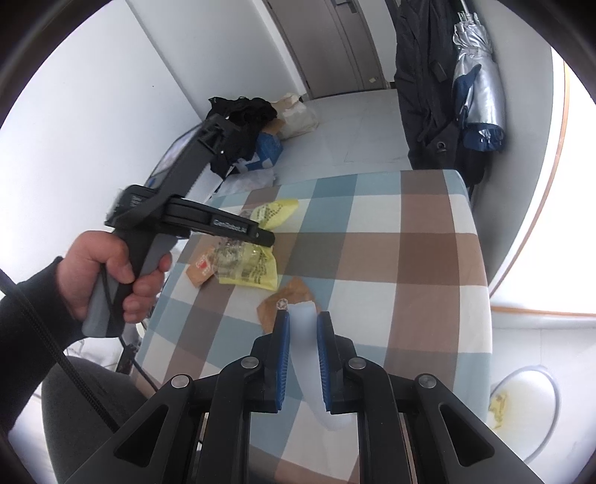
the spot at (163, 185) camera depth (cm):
13.7
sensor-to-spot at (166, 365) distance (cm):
25.0
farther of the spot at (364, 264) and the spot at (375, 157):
spot at (375, 157)
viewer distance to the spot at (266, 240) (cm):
25.6
